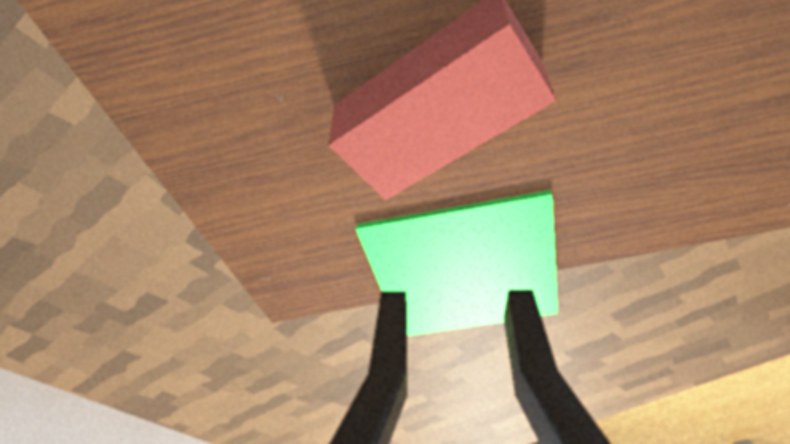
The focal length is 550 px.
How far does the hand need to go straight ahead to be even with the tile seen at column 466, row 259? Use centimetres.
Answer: Around 13.0 cm.
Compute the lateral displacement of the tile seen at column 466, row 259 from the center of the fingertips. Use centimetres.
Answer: 1.7 cm to the right.
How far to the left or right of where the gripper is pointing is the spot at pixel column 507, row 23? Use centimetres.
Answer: 2.3 cm to the right.
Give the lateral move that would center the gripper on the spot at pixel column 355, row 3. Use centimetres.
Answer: 3.3 cm to the left.
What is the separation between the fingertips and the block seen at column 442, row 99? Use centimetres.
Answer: Around 10.1 cm.
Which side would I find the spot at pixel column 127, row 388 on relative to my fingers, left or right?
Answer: Left.
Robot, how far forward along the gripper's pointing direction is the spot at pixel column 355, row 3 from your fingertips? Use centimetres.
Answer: Around 13.1 cm.
